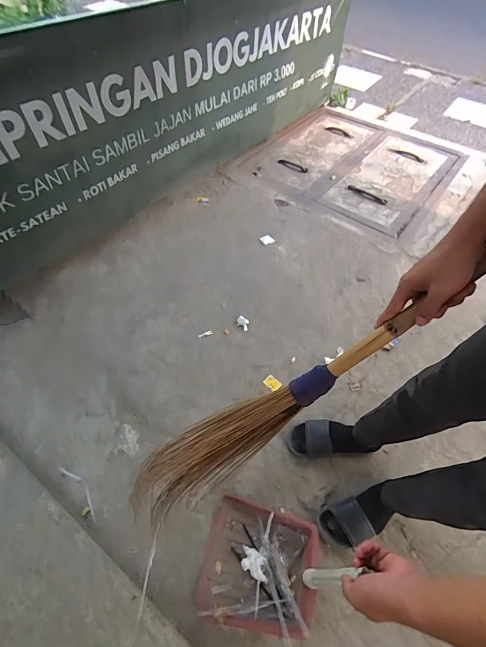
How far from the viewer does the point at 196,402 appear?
3.644 feet

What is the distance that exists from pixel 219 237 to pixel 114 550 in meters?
1.229

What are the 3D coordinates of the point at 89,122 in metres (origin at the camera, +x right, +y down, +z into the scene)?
(-0.555, -0.727, 1.234)

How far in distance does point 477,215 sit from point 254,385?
2.847 feet

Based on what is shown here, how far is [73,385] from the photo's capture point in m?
1.141

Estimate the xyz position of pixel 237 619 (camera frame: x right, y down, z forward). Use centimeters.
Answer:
(-1.2, 68.9, 79.3)

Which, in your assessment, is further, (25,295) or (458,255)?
(25,295)

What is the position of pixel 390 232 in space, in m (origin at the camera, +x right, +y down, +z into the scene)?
(0.715, -0.442, 1.648)

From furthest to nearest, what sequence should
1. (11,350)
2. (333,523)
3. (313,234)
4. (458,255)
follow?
(313,234), (11,350), (333,523), (458,255)

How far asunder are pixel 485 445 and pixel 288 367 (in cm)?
64.7

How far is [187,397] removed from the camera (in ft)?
3.668

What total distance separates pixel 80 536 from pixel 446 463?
1.067 meters

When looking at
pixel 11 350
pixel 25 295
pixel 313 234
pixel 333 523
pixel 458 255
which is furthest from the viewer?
pixel 313 234

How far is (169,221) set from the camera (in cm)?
165.2

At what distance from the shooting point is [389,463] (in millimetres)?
1046

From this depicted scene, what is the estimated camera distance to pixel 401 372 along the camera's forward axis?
1199 millimetres

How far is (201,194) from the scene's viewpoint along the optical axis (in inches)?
71.65

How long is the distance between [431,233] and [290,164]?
2.893 feet

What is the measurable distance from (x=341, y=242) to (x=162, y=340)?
0.942 metres

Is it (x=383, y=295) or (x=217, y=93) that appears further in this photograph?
(x=217, y=93)

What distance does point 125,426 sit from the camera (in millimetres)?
1078

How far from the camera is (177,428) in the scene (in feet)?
3.478

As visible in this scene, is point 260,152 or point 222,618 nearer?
point 222,618
